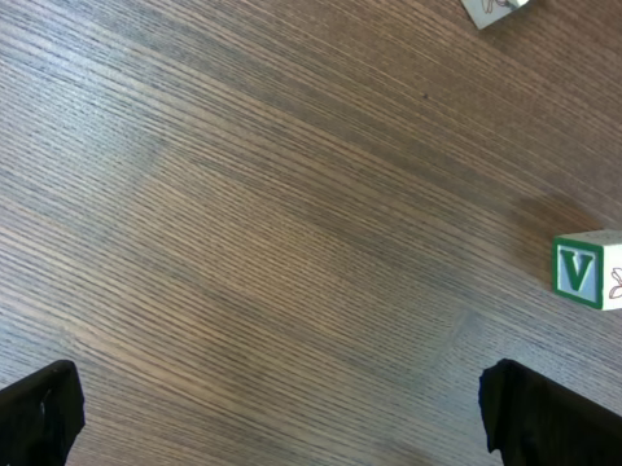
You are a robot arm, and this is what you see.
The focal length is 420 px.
Give me the range from the camera to the point at (x=156, y=298). [centimetres] Digits only. 18.4
Is the point at (x=468, y=431) in front of the point at (x=87, y=166), as seen from the camera? no
How far away from the viewer does the point at (x=288, y=426) sit, in centimetres? Digits only. 20.2
